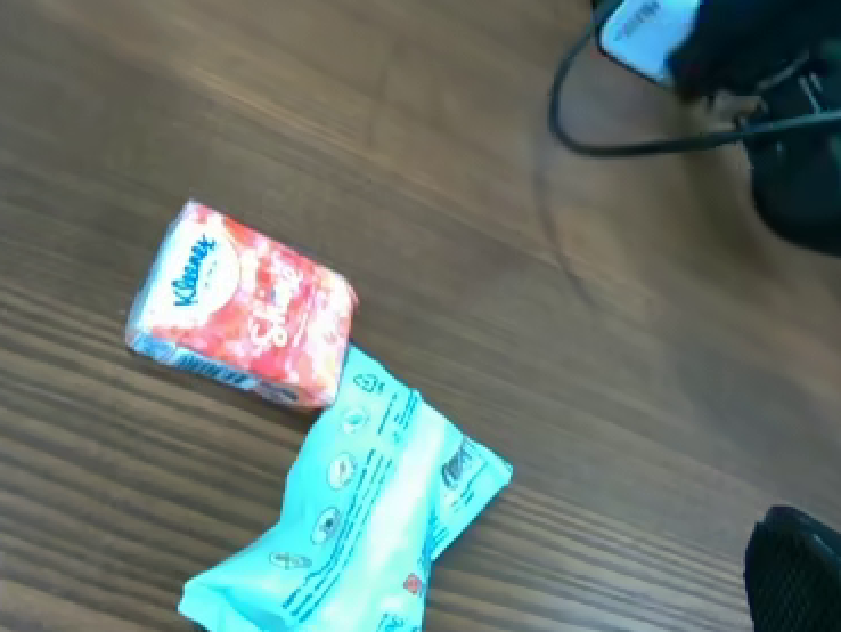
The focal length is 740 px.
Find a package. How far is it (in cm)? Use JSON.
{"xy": [242, 309], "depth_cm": 25.0}
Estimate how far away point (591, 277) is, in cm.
40.2
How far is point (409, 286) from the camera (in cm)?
33.5
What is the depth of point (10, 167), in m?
0.265
